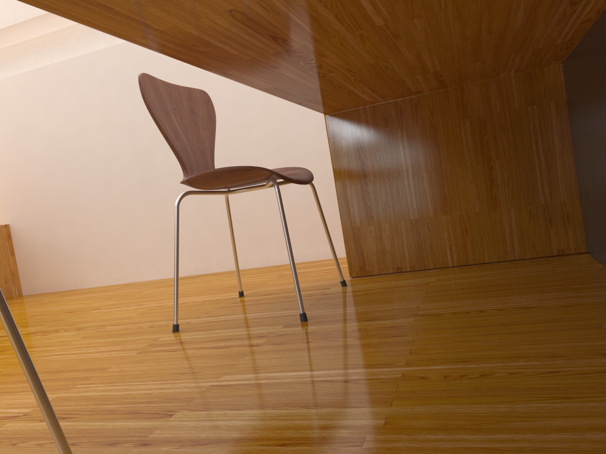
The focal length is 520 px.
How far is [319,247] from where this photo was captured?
7.92 ft

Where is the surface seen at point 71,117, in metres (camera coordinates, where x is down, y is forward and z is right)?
(-0.58, 2.77, -1.22)

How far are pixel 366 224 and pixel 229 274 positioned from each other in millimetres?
907

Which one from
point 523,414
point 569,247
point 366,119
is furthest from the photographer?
point 366,119

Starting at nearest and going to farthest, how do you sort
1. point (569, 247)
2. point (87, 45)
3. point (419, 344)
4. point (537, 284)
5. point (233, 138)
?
point (419, 344) < point (537, 284) < point (569, 247) < point (233, 138) < point (87, 45)

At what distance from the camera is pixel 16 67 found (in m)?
3.13

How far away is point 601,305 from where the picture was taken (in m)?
1.00

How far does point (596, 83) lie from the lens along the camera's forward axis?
3.78 feet

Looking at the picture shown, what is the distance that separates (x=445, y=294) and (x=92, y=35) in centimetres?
256

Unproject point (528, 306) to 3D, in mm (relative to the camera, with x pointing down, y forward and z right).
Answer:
(163, 1078, 462)

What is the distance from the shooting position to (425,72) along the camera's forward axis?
4.36 feet

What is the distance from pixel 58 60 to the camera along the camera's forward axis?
9.93 feet

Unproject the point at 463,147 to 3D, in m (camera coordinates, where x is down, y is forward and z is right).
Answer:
(-0.25, 1.63, 0.50)

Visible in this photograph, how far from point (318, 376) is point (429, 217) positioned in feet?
3.09

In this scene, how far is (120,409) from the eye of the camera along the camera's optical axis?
2.80 feet

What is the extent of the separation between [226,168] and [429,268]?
2.52ft

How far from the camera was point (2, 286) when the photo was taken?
2882 millimetres

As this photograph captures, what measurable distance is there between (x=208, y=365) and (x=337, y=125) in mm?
984

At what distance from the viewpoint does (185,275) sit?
2.65 meters

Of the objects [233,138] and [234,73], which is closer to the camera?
[234,73]

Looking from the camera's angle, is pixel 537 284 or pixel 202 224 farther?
pixel 202 224

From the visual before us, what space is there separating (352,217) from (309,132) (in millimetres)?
746
